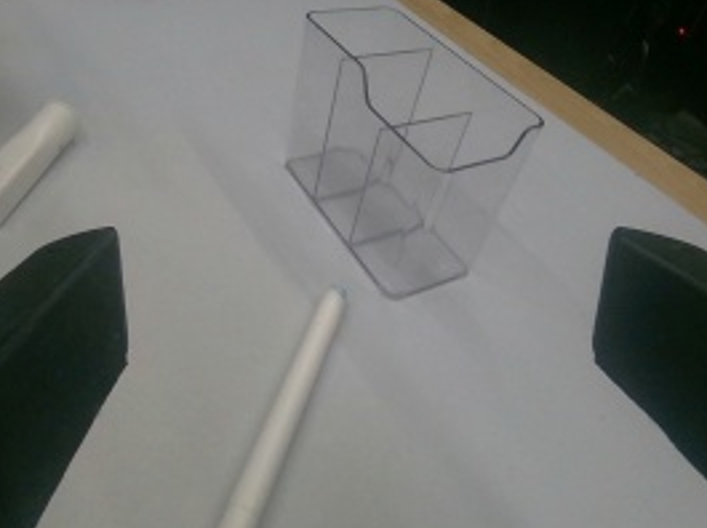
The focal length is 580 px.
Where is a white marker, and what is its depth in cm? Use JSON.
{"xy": [1, 182], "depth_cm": 29.6}
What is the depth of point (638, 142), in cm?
51.4
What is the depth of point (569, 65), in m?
1.60
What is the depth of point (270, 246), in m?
0.32
